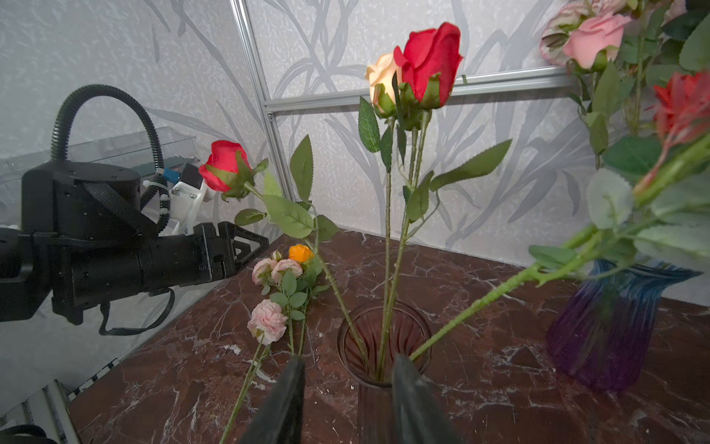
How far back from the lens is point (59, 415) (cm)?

47.0 cm

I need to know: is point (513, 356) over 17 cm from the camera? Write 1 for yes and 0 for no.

1

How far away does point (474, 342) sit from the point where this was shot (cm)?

46.3 cm

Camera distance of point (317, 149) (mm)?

823 mm

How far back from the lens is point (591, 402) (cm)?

36.3 cm

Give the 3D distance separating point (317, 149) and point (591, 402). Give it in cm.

79.9 cm

